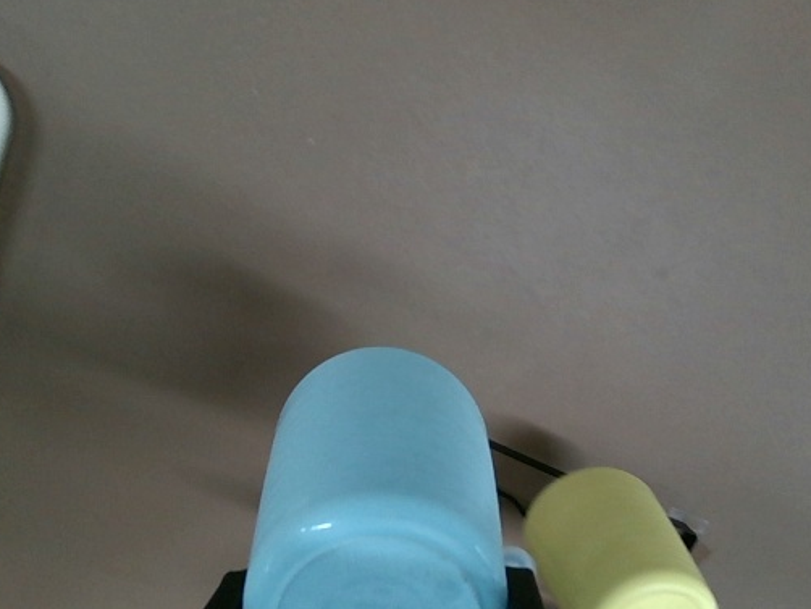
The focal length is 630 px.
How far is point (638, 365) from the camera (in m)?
0.404
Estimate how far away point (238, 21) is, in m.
0.332
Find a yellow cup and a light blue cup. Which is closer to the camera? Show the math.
Yellow cup: at (617, 567), depth ≈ 27.2 cm
Light blue cup: at (373, 596), depth ≈ 12.9 cm
Compare the depths: 12.9 < 27.2
Closer: light blue cup
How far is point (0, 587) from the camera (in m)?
0.399
